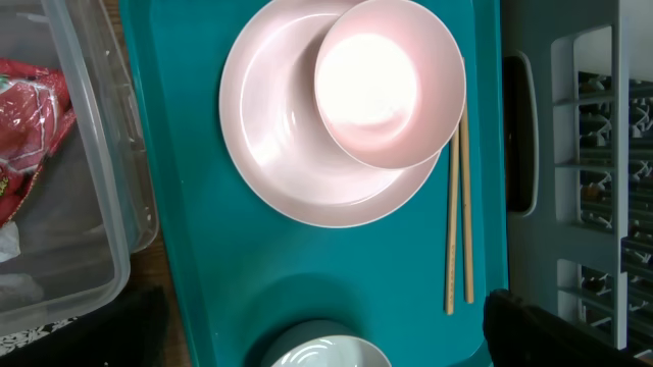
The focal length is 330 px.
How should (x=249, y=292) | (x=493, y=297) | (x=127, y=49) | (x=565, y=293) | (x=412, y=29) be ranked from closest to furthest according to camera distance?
1. (x=493, y=297)
2. (x=127, y=49)
3. (x=412, y=29)
4. (x=249, y=292)
5. (x=565, y=293)

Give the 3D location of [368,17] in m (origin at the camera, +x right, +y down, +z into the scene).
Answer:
(0.030, -0.123, 0.242)

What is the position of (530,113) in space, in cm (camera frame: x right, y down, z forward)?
(18.1, -6.4, 29.4)

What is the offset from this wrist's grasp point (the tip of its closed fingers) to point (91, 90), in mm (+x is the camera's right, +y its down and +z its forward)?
(-103, -75, 49)

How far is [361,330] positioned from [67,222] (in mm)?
254

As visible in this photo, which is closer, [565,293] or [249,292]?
[249,292]

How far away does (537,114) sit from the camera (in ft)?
0.94

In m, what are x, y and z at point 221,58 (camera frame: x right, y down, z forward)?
(-0.079, -0.095, 0.248)

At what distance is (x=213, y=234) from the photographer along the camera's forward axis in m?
0.26

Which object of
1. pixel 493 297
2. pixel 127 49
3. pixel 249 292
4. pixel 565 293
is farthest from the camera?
pixel 565 293

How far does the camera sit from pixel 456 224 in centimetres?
32.1

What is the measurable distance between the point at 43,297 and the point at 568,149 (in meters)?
0.41

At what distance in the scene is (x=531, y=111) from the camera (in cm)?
29.2

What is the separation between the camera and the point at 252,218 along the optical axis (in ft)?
0.88

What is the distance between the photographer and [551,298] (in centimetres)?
31.0

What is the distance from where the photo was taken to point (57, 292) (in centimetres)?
23.2

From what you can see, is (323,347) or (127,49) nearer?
(127,49)

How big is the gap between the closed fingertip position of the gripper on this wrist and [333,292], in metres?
0.21

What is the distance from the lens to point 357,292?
30.3 centimetres

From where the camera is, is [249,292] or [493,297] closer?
[493,297]

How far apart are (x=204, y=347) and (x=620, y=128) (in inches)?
13.93

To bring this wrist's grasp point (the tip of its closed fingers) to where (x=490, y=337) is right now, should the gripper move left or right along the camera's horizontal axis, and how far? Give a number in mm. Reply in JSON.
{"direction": "right", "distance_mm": 47}

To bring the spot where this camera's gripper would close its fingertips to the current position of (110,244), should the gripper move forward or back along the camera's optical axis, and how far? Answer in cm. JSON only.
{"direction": "forward", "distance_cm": 5.6}

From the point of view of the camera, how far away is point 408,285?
1.038ft

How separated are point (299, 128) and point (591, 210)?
0.802ft

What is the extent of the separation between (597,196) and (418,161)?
0.484ft

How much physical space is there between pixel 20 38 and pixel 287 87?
0.18m
